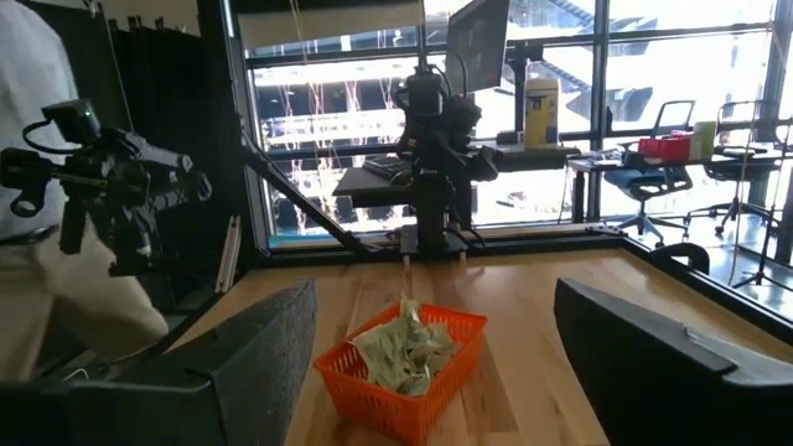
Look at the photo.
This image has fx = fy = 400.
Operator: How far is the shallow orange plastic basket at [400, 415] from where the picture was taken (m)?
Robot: approx. 0.33 m
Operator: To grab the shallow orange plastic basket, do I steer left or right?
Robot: left
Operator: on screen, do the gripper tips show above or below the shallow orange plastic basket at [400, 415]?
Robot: above
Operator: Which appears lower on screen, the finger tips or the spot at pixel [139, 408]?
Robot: the spot at pixel [139, 408]
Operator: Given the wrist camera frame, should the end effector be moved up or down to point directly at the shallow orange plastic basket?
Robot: down
